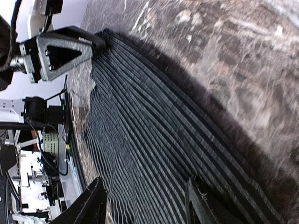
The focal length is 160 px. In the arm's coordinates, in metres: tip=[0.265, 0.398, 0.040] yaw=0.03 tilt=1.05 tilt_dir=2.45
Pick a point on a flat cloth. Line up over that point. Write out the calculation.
Flat cloth: at (154, 140)
Where the gripper would land: (166, 187)
Gap right in the image: about -0.014 m
Gap up in the image: about 0.033 m
Image right, in the arm's axes = (cos(yaw), sin(yaw)) = (cos(0.03), sin(0.03)) = (1.000, 0.030)
Image up, in the arm's axes = (-sin(yaw), cos(yaw)) = (-0.030, 1.000)
Move = gap right * image right + gap up * image up = -0.014 * (1.000, 0.030) + 0.033 * (-0.030, 1.000) = (-0.015, 0.033) m
New position = tip + move = (0.265, 0.398) + (-0.015, 0.033) = (0.250, 0.431) m
Distance to move = sqrt((-0.015)^2 + 0.033^2) = 0.036 m
Lined up before the move (within 0.02 m)? 0.036 >= 0.02, so no
